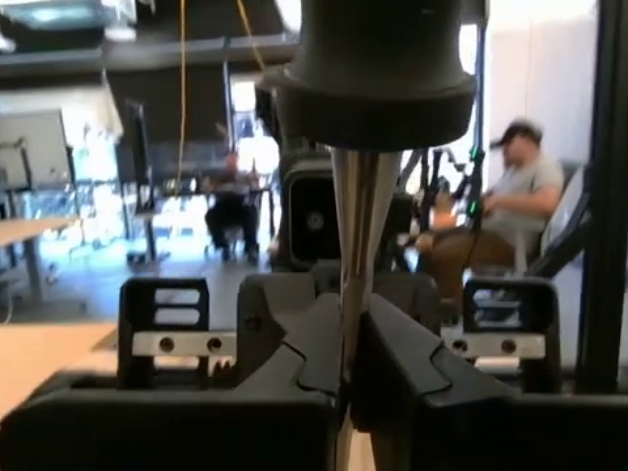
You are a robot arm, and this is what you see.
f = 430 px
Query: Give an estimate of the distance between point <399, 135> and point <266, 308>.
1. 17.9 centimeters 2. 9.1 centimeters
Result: 2
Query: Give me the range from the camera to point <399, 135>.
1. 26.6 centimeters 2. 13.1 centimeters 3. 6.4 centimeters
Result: 3
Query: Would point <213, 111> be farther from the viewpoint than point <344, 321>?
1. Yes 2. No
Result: 1
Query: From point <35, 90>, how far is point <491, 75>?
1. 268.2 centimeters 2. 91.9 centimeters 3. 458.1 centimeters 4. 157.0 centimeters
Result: 3
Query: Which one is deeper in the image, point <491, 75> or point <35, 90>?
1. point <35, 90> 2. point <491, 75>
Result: 1
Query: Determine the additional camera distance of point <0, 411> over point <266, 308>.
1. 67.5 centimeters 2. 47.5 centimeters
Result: 2
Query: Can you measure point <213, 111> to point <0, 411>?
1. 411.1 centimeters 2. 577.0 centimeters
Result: 1
